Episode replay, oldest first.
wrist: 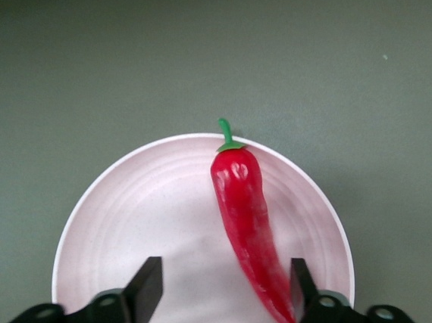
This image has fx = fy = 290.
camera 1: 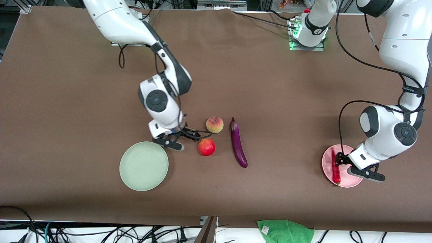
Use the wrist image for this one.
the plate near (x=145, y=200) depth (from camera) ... 0.214 metres
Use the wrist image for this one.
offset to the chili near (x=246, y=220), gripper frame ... Right 0.011 metres; up 0.020 metres; forward 0.027 metres
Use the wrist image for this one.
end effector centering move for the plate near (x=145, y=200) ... Left 0.063 metres; up 0.027 metres
